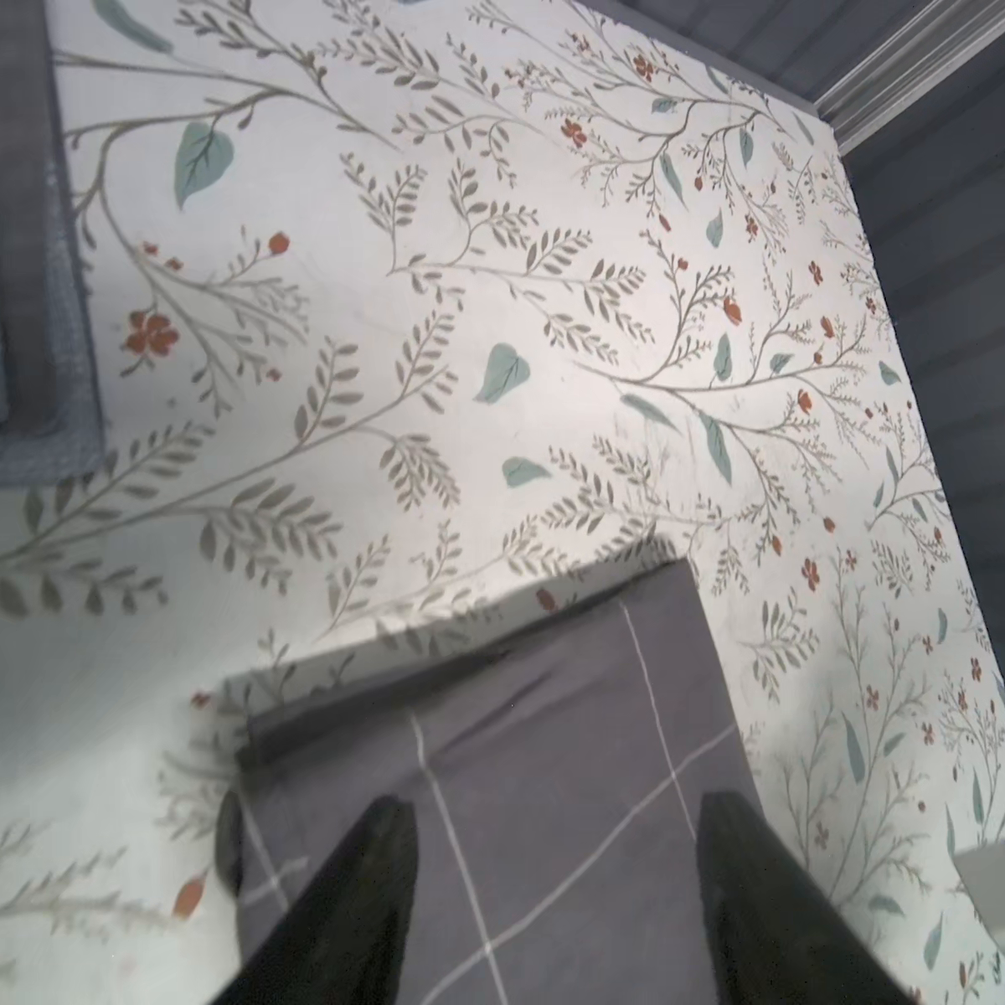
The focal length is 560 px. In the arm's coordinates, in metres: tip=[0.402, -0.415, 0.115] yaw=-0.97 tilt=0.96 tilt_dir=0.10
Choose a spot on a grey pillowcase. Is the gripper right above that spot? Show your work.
Grey pillowcase: pixel (554, 748)
Where the gripper would land: (383, 774)
Offset right in the image ≈ 0.058 m
Offset up in the image ≈ 0.005 m
Image right, in the arm's axes = (cos(yaw), sin(yaw)) = (cos(-0.97), sin(-0.97)) = (0.565, -0.825)
Image up, in the arm's axes = (-sin(yaw), cos(yaw)) = (0.825, 0.565)
Move = offset right × image right + offset up × image up = 0.058 × (0.565, -0.825) + 0.005 × (0.825, 0.565) = (0.037, -0.045) m
Target = tip + move = (0.402, -0.415) + (0.037, -0.045) = (0.439, -0.460) m
Distance to move = √(0.037² + (-0.045)²) = 0.058 m
Lined up (within 0.02 m)? 0.058 ≥ 0.02, so no
